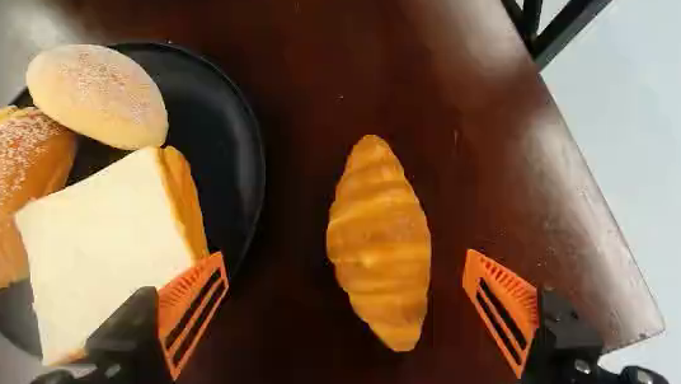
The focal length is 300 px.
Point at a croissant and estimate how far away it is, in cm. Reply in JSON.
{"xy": [379, 239], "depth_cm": 18.3}
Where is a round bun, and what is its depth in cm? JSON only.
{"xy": [92, 89], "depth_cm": 20.3}
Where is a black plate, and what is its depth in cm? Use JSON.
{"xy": [212, 122], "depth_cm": 25.1}
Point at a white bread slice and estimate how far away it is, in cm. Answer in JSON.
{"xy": [122, 230], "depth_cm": 19.2}
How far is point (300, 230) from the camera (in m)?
0.233
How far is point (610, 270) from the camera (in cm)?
21.1
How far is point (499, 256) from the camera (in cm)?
21.9
